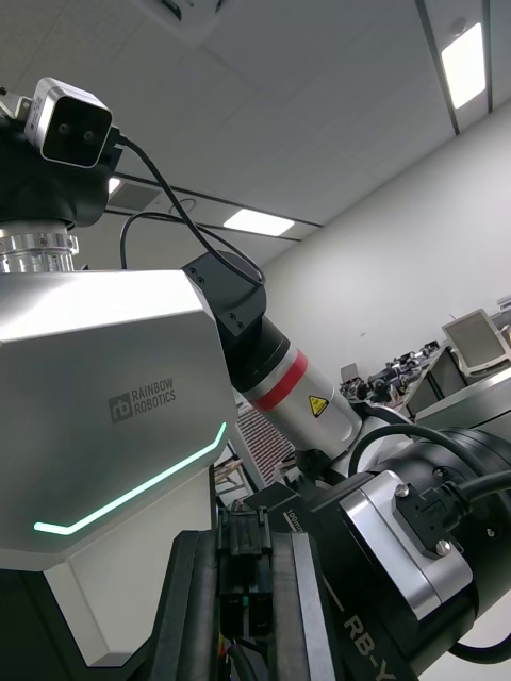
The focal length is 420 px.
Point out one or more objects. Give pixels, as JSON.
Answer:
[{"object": "black plug", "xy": [246, 545]}]

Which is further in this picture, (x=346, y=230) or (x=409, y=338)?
(x=346, y=230)

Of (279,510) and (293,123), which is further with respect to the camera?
(293,123)

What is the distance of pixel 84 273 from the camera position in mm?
282

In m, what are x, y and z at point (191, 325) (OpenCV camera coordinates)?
(-0.044, -0.012, 0.313)

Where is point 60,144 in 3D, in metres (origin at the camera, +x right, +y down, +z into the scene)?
(-0.119, -0.124, 0.259)

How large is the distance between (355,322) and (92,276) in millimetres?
4944

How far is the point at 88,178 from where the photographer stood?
30.9 cm

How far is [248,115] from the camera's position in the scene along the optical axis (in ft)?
8.877

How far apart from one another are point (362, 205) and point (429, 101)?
1.517 meters

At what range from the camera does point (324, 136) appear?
3.319 m

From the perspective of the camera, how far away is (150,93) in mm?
2198

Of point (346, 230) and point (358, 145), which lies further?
point (346, 230)

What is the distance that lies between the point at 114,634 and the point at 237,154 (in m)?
3.217

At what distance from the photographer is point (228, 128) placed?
2.734 m

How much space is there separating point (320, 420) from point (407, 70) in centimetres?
336.1

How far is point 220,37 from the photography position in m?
2.055

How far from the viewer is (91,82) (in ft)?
6.524
